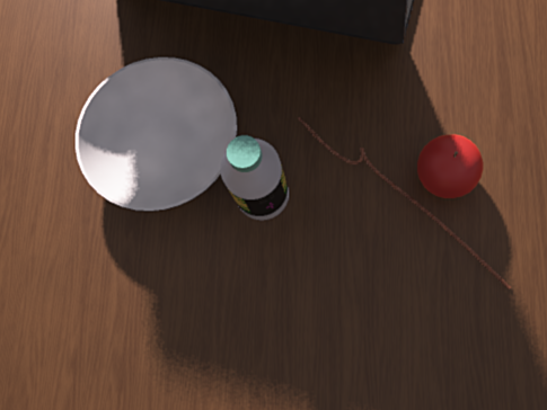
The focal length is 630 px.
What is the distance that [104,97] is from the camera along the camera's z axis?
0.685 metres

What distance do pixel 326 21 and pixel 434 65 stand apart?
130 mm

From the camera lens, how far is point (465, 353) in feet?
1.977

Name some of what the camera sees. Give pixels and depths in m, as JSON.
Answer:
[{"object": "bowl", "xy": [155, 133], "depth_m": 0.701}, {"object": "bottle", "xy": [255, 177], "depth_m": 0.564}]

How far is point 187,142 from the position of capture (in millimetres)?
694

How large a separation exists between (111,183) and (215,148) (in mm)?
117

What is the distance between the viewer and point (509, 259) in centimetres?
62.3

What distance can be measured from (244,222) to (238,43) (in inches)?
8.47

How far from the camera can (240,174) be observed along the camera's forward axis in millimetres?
562

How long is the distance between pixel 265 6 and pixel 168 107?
15.5 centimetres

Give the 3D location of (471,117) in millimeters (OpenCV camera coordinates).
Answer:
(213, -94, 668)

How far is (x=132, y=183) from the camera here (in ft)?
2.232

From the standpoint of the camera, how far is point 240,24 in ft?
2.403

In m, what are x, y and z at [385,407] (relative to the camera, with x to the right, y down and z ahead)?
(0.107, 0.194, 0.597)

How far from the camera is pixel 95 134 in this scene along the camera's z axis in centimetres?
68.3
